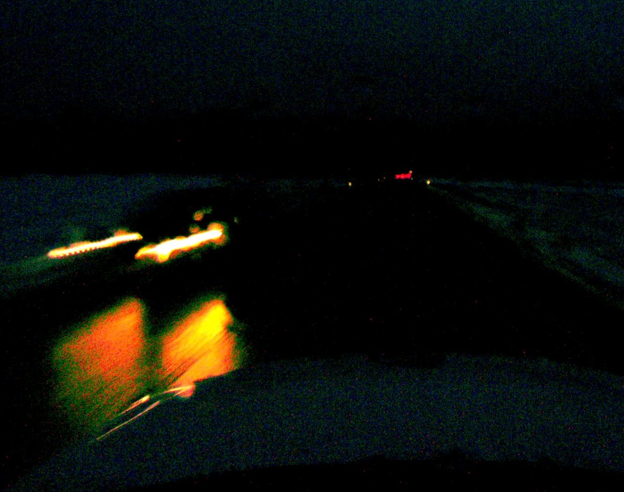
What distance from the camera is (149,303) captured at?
8.54 metres

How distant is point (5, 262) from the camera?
11.9 meters

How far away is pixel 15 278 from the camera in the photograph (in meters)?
10.7

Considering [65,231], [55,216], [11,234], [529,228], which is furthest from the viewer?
[55,216]

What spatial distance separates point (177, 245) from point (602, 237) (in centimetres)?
1226

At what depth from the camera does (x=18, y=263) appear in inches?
457

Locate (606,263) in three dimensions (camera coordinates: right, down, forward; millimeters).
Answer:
(5518, 387, 8288)

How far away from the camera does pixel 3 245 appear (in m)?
13.1

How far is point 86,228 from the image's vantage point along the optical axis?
16284mm

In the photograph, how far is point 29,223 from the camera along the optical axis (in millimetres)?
16240

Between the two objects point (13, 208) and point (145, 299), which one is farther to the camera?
point (13, 208)

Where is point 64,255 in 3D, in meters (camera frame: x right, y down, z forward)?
(-5.61, 0.10, 12.58)

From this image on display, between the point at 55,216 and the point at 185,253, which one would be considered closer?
the point at 185,253

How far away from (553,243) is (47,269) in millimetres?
11128

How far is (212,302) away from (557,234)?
34.1 ft

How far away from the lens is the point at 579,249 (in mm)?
10224

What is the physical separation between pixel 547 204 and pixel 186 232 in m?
30.8

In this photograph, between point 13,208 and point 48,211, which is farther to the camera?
point 13,208

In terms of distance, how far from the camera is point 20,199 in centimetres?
2873

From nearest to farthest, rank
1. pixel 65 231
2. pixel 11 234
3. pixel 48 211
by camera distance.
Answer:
pixel 11 234
pixel 65 231
pixel 48 211

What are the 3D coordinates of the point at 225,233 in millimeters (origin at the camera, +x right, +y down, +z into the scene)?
(-1455, -252, 8995)

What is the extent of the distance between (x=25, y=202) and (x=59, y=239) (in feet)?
44.4

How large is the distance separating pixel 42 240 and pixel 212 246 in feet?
23.6
